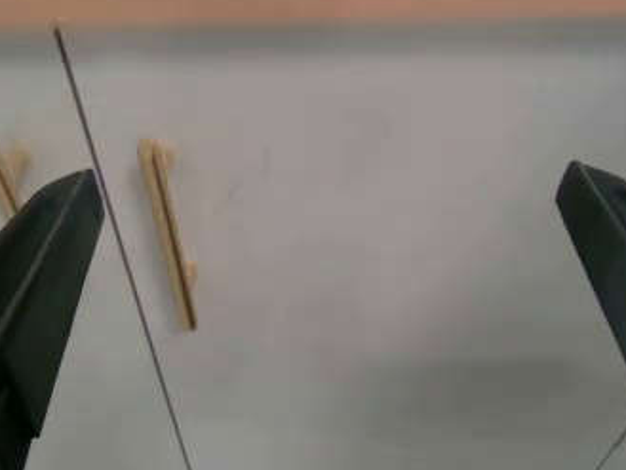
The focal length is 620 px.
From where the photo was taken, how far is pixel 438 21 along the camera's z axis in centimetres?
25.2

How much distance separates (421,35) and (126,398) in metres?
0.375

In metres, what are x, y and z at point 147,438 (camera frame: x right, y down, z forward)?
(-0.150, 0.183, 0.556)

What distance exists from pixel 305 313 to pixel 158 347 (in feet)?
0.365

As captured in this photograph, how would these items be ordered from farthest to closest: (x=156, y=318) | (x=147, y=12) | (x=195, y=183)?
1. (x=156, y=318)
2. (x=195, y=183)
3. (x=147, y=12)

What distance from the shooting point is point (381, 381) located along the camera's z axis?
483mm

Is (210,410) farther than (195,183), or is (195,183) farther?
(210,410)

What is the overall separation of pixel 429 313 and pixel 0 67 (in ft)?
0.950

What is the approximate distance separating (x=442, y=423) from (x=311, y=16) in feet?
1.346

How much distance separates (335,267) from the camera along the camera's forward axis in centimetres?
37.3

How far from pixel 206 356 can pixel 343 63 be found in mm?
261

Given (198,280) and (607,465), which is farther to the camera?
(607,465)

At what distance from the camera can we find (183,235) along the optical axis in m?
0.348

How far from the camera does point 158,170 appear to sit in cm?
30.0

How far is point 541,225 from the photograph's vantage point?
353 mm

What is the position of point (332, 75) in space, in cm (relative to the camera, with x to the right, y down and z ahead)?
(0.8, -7.1, 27.0)

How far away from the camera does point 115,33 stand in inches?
9.82

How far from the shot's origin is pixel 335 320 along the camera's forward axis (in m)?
0.417

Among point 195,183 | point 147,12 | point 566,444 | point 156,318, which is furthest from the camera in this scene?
point 566,444

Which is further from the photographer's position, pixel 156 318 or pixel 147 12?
pixel 156 318

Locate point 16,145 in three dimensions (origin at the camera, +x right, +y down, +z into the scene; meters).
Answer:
(-0.146, -0.044, 0.295)

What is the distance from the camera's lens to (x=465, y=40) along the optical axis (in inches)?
10.22

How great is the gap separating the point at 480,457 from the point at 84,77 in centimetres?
51.6
